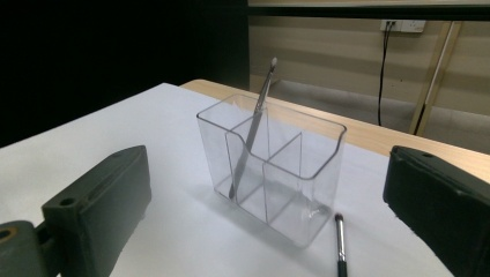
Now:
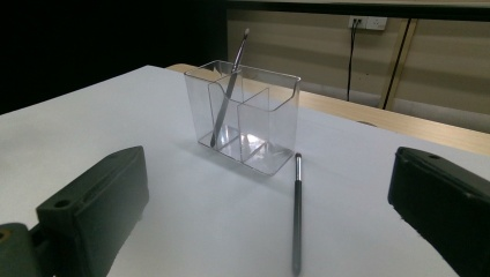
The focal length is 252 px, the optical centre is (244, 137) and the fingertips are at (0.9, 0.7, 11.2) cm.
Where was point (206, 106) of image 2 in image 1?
[223, 153]
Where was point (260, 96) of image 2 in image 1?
[291, 148]
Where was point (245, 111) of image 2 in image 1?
[273, 171]
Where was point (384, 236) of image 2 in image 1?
out of view
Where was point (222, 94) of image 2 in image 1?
[241, 144]
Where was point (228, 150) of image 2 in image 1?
[250, 205]
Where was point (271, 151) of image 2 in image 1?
[303, 210]
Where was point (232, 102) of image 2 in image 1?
[255, 158]
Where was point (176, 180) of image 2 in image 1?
[187, 247]
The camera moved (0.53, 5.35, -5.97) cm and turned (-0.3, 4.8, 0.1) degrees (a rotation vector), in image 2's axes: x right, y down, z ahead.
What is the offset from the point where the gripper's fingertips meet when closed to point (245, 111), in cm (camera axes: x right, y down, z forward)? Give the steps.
Same point in image 1: (273, 171)
Lens distortion: small
With the camera's turn undone = (273, 171) rotated by (0.3, -4.8, -0.1) degrees = (252, 169)
Shift in y = 169 − 111 = 58 px
Pixels from centre = 169 − 137 = 32 px
Depth = (focal length × move down − pixels from centre × move ahead) ÷ shift = (252 × 5.35 − 32 × (-5.97)) ÷ 58 = (1348.2 − (-191.04)) ÷ 58 = 1539.24 ÷ 58 = 26.5 cm
Right of the camera = (x − centre x) × depth ÷ focal length = (245 − 244) × 26.5 ÷ 252 = 0.1 cm
Down from the camera = (y − centre y) × depth ÷ focal length = (111 − 137) × 26.5 ÷ 252 = -2.7 cm
Offset = (right, down, depth) − fingertips = (0.1, -2.7, 26.5) − (0.9, 0.7, 11.2) = (-0.8, -3.4, 15.3) cm
Between the fingers? no
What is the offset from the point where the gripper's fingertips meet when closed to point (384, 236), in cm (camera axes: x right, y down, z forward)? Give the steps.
Same point in image 1: out of view, so can't triangulate
Depth by eye ≈ 21.9 cm
Right of the camera = (x − centre x) × depth ÷ focal length = (384 − 244) × 21.9 ÷ 252 = 12.2 cm
Down from the camera = (y − centre y) × depth ÷ focal length = (236 − 137) × 21.9 ÷ 252 = 8.6 cm
Offset = (right, down, depth) − fingertips = (12.2, 8.6, 21.9) − (0.9, 0.7, 11.2) = (11.3, 7.9, 10.7) cm
Between the fingers? no
